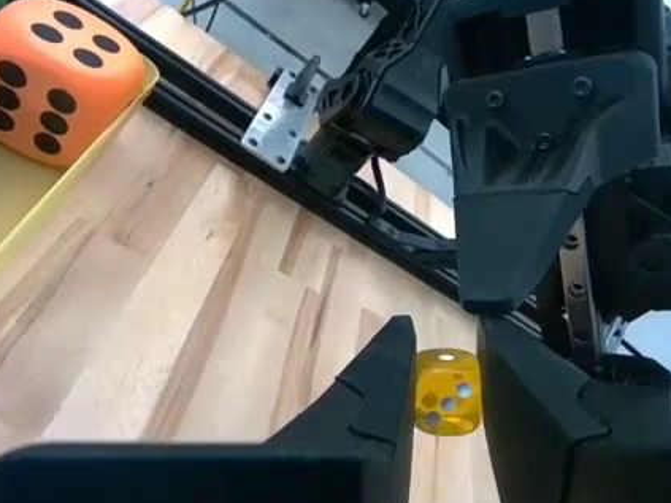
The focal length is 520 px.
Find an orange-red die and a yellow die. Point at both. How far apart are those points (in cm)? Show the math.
Orange-red die: at (53, 78), depth ≈ 30.9 cm
Yellow die: at (448, 368), depth ≈ 10.0 cm
Offset in the image plane ≈ 25.3 cm
Depth offset = 30.9 − 10.0 = 20.9 cm
Distance = √(offset in the image plane² + depth offset²) = √(25.3² + 20.9²) = 32.8 cm
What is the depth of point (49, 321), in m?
0.296
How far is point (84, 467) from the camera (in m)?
0.035
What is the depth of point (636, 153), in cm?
13.8
